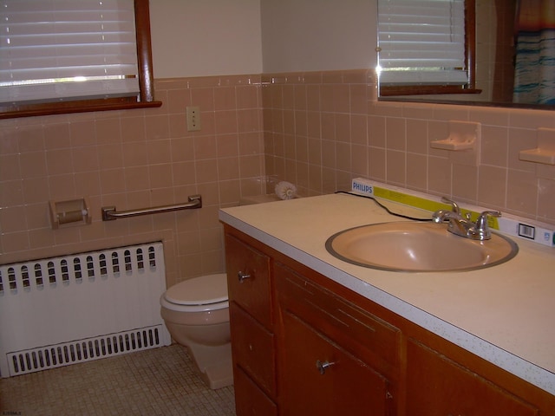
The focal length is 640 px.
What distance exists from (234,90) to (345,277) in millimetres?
1757

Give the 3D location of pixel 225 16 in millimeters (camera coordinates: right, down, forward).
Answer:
(-240, -875, 2928)

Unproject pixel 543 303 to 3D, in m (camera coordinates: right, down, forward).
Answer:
(0.49, 0.18, 1.18)

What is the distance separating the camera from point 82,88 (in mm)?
2723

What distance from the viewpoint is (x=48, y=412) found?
8.27ft

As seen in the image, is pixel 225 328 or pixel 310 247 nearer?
pixel 310 247

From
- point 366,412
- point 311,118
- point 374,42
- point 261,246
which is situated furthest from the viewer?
point 311,118

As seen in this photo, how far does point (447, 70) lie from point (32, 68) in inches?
66.0

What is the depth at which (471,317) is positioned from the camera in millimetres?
1133

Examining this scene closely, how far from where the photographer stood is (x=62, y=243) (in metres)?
2.81

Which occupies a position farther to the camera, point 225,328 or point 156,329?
point 156,329

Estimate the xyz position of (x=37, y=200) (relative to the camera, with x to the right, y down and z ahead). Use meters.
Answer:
(-1.02, -0.03, 2.72)

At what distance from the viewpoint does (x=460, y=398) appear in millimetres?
1126

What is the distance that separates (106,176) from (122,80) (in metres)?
0.43

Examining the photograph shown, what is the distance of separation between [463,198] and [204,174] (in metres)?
1.46

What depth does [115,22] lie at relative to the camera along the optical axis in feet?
8.93

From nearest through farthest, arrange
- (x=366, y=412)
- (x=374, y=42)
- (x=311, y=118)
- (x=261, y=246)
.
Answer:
(x=366, y=412)
(x=261, y=246)
(x=374, y=42)
(x=311, y=118)

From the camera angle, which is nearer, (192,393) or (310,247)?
(310,247)

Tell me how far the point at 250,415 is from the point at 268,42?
1658 mm

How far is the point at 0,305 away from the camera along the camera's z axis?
9.00 feet

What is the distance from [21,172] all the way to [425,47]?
5.57 ft

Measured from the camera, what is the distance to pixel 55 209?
2695mm

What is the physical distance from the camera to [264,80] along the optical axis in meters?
2.99
